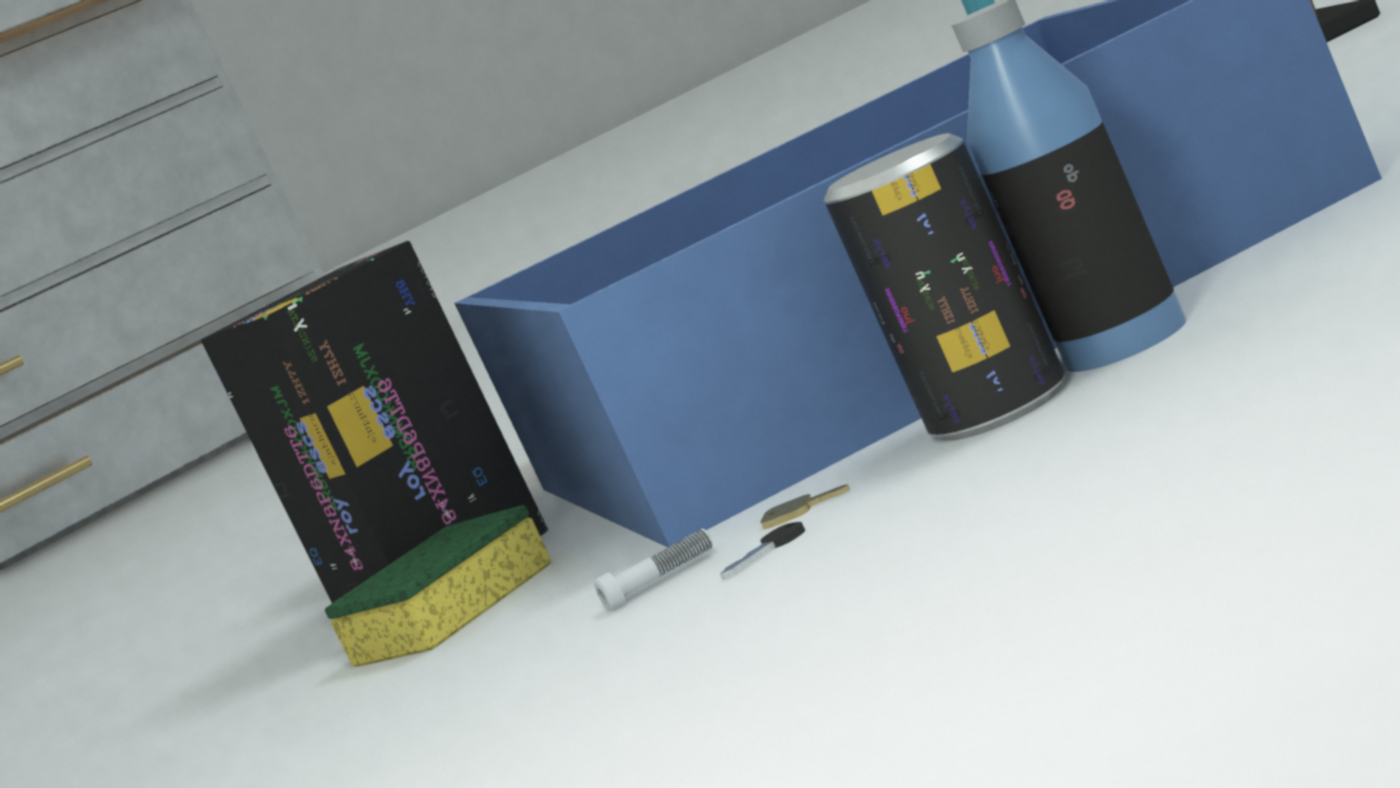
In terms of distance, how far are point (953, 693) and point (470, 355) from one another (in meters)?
1.53

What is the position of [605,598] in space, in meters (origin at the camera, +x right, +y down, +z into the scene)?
(-0.041, 0.088, 1.025)

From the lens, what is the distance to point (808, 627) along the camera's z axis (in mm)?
866

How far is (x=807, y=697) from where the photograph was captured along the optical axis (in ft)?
2.59

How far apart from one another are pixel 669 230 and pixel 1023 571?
23.59 inches

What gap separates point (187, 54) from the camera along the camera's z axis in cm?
240.3

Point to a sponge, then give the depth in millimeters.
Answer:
(438,587), 1113 millimeters

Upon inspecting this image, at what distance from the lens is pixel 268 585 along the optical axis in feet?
4.87

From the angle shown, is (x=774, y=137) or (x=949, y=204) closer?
(x=949, y=204)

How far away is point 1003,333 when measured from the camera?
102.1 centimetres

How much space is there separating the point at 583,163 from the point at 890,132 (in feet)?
10.38

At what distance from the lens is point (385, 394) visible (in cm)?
119.7

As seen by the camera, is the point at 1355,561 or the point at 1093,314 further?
the point at 1093,314

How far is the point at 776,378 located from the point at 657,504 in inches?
3.15

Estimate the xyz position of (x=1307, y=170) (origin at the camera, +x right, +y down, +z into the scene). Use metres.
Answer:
(0.296, -0.109, 1.159)

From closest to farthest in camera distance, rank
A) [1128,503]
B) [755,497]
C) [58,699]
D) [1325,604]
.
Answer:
[1325,604] < [1128,503] < [755,497] < [58,699]

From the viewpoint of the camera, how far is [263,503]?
73.59 inches

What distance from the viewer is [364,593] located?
3.703 feet
